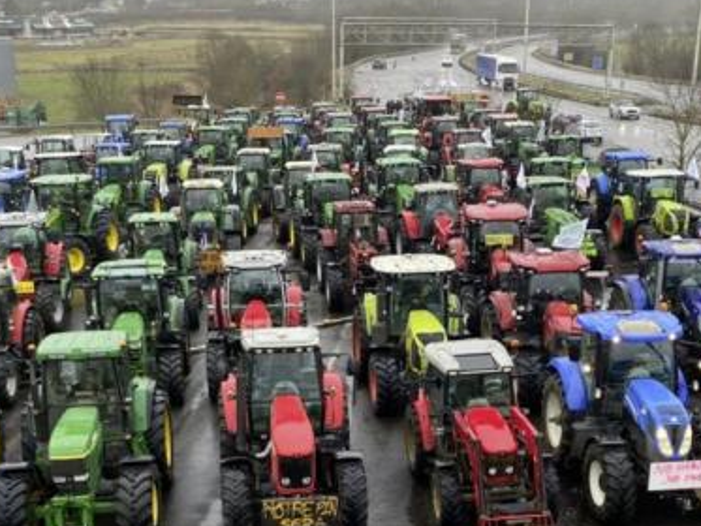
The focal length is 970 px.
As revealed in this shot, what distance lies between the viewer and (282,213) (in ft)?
90.5

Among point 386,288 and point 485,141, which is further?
point 485,141

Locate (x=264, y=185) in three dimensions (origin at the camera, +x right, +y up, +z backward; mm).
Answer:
(-2678, 2409, -30415)

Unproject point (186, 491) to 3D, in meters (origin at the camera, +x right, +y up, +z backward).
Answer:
(-2.13, -2.97, -12.56)

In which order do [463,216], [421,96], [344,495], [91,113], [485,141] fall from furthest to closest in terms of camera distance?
[91,113] > [421,96] > [485,141] > [463,216] > [344,495]

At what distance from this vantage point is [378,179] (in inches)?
1146

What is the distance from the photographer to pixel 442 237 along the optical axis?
70.2ft

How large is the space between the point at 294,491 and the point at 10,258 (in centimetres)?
1094

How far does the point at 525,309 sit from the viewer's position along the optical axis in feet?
50.3

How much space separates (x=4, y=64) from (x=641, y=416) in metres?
70.8

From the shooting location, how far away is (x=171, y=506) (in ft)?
39.8

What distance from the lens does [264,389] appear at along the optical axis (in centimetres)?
1150

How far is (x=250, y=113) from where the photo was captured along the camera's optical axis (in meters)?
45.4

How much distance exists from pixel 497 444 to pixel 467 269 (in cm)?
929

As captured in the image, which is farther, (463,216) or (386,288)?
(463,216)

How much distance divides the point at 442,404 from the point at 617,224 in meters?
14.6

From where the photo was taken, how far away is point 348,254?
21.2 m

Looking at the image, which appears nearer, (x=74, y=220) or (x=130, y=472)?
(x=130, y=472)

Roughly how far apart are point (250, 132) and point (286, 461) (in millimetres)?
26330

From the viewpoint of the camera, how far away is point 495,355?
38.9ft

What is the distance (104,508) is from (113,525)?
25.7 inches

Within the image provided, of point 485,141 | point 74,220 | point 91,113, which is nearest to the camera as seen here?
point 74,220

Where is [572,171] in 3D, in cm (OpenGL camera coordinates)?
(652, 267, -2872)
